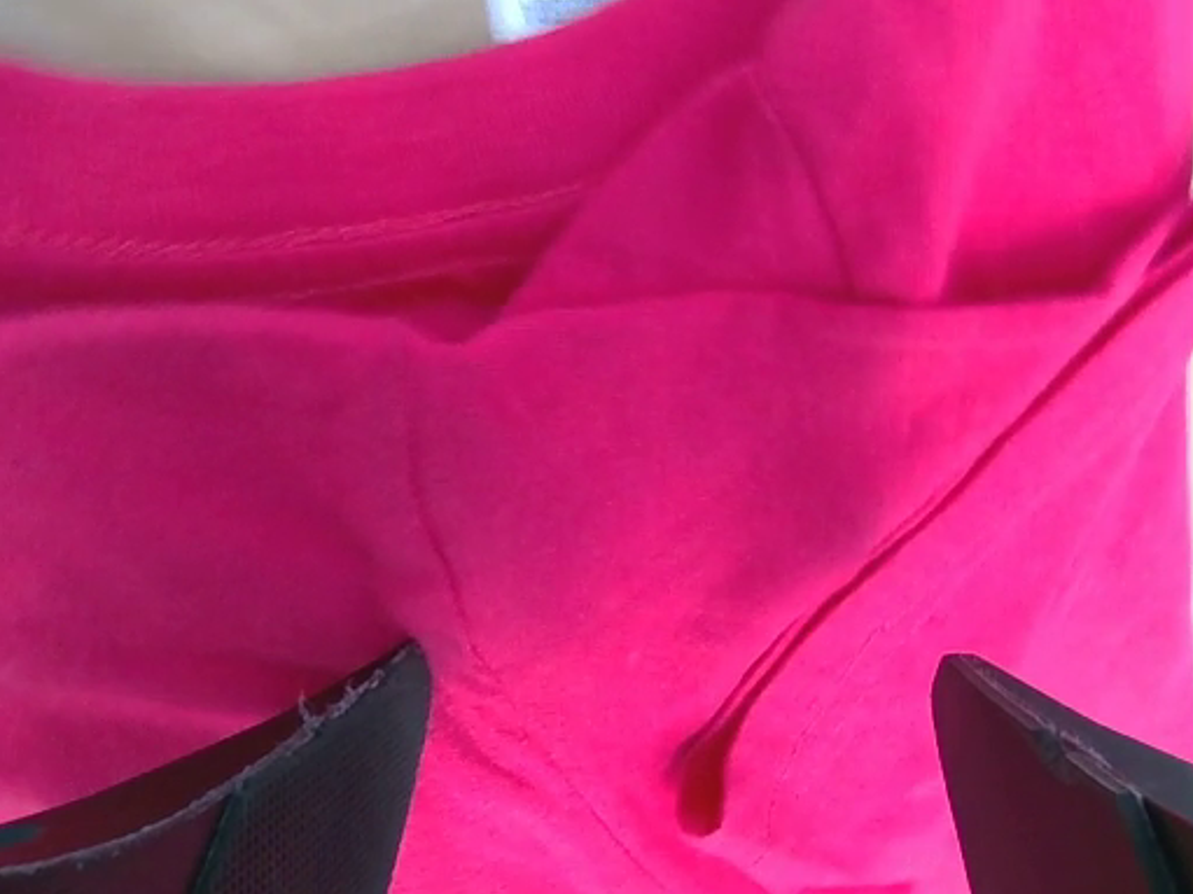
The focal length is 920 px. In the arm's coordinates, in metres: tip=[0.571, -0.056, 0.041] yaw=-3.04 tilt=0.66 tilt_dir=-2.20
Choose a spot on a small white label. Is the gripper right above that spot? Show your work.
Small white label: pixel (514, 22)
Spot straight below the gripper: (645, 625)
Offset right in the picture ≈ -0.016 m
Offset up in the picture ≈ 0.093 m
Picture right, in the arm's axes = (cos(yaw), sin(yaw)) = (cos(-3.04), sin(-3.04)) = (-0.995, -0.101)
Picture up, in the arm's axes = (-sin(yaw), cos(yaw)) = (0.101, -0.995)
Move = offset right * picture right + offset up * picture up = -0.016 * (-0.995, -0.101) + 0.093 * (0.101, -0.995) = (0.025, -0.091) m
Target = tip + move = (0.571, -0.056) + (0.025, -0.091) = (0.596, -0.147) m
Length of the move = sqrt(0.025^2 + (-0.091)^2) = 0.094 m
Lined up (within 0.02 m)? 0.094 >= 0.02, so no
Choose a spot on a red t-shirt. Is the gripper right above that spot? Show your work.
Red t-shirt: pixel (696, 355)
Spot straight below the gripper: (645, 625)
Offset right in the picture ≈ 0.012 m
Offset up in the picture ≈ 0.046 m
Picture right, in the arm's axes = (cos(yaw), sin(yaw)) = (cos(-3.04), sin(-3.04)) = (-0.995, -0.101)
Picture up, in the arm's axes = (-sin(yaw), cos(yaw)) = (0.101, -0.995)
Move = offset right * picture right + offset up * picture up = 0.012 * (-0.995, -0.101) + 0.046 * (0.101, -0.995) = (-0.007, -0.047) m
Target = tip + move = (0.571, -0.056) + (-0.007, -0.047) = (0.564, -0.103) m
Length of the move = sqrt((-0.007)^2 + (-0.047)^2) = 0.048 m
Lined up (within 0.02 m)? 0.048 >= 0.02, so no
